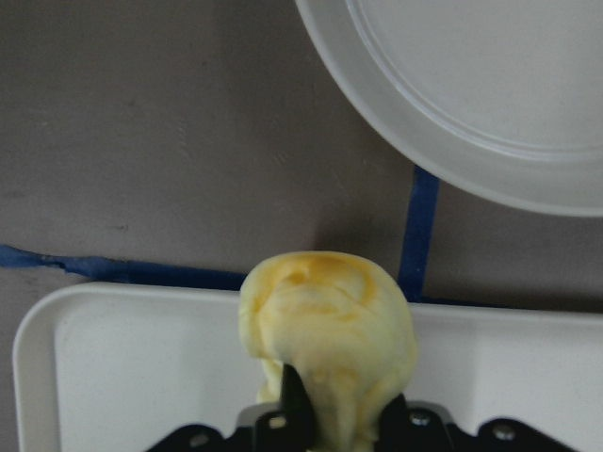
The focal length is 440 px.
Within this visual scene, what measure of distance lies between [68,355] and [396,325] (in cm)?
13.6

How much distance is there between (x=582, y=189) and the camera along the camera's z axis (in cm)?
14.5

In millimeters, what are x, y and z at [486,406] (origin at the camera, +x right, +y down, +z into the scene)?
(73, 72, 174)

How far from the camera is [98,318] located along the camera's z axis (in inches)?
6.99

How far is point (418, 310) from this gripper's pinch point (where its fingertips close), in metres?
0.042

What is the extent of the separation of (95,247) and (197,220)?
0.043m

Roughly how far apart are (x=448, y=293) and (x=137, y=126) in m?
0.136

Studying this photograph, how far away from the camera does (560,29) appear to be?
0.150 m

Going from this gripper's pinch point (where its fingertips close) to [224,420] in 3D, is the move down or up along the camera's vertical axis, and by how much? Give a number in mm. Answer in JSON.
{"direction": "down", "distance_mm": 23}

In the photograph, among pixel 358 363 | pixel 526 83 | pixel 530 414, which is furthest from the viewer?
pixel 530 414

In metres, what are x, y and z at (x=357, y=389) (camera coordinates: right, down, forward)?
(0.015, 0.046, 0.123)

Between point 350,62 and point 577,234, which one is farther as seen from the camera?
point 577,234

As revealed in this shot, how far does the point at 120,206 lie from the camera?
0.172 meters

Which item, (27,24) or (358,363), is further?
(27,24)

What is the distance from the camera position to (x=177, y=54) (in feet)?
0.531

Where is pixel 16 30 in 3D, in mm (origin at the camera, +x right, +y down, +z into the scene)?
(-108, -74, 164)

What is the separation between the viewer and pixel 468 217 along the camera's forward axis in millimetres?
165

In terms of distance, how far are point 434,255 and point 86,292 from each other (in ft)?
0.450

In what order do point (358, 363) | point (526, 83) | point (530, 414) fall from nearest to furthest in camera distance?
point (358, 363), point (526, 83), point (530, 414)

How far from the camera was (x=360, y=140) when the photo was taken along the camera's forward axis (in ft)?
0.535

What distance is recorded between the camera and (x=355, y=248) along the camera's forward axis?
0.169 m

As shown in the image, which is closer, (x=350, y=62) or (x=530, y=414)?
(x=350, y=62)

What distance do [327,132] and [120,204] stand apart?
0.086 meters

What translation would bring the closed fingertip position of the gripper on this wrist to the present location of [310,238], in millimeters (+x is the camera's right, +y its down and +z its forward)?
(-9, -53, 9)

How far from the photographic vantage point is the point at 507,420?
0.361ft

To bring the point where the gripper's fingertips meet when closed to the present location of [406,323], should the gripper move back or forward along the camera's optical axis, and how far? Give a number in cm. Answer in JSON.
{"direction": "back", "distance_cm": 1.8}

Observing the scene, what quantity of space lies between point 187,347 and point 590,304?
158 millimetres
